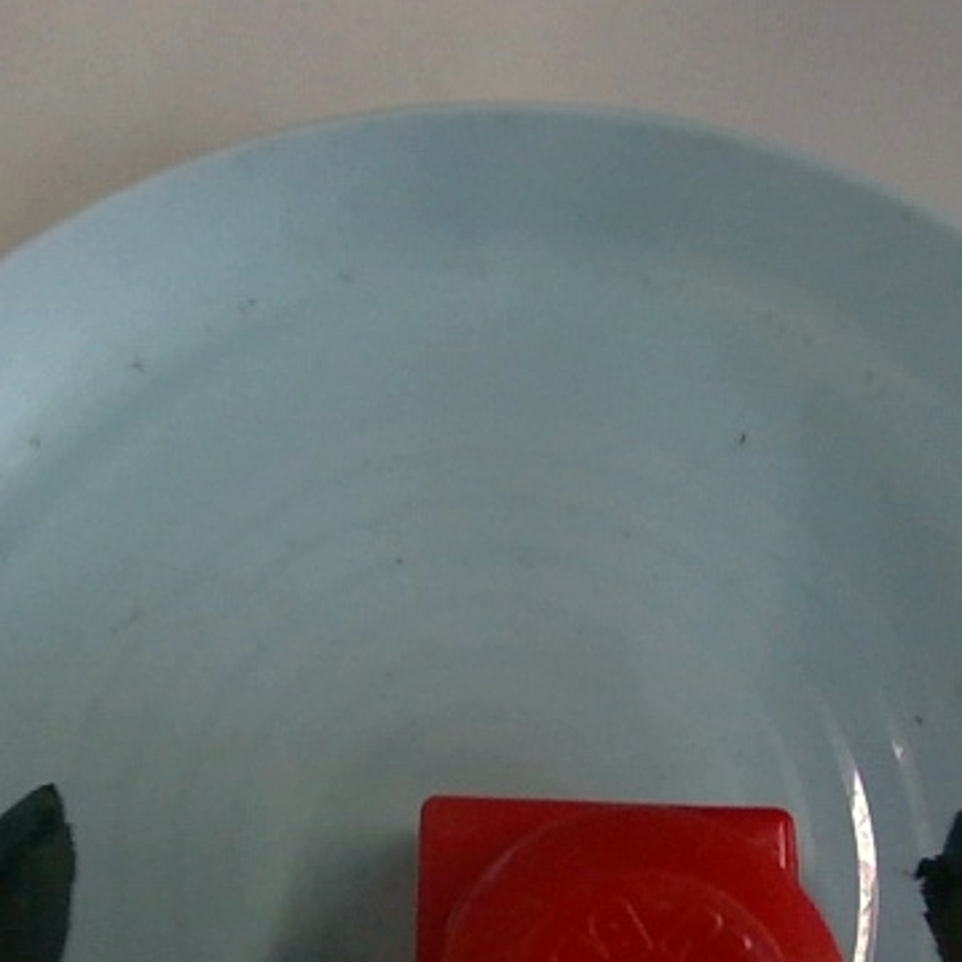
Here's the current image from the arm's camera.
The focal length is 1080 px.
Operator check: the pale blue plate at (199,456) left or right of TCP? left
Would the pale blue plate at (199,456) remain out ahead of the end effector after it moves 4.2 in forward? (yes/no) no
